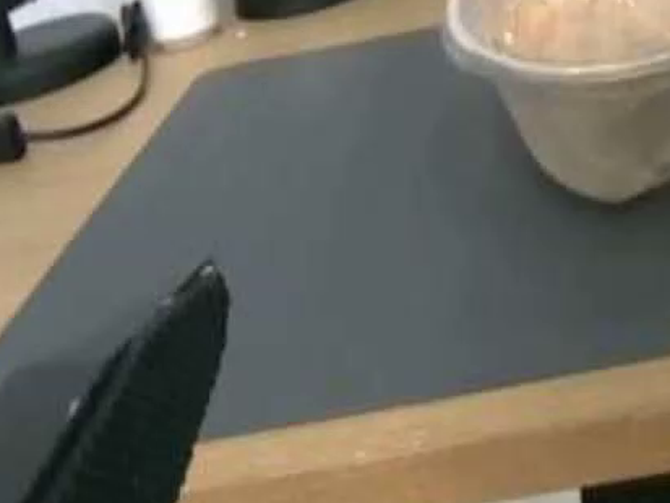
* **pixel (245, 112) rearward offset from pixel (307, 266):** 0.198 meters
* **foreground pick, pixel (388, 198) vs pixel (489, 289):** pixel (489, 289)
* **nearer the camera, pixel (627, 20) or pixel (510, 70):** pixel (510, 70)
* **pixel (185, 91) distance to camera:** 0.648 meters
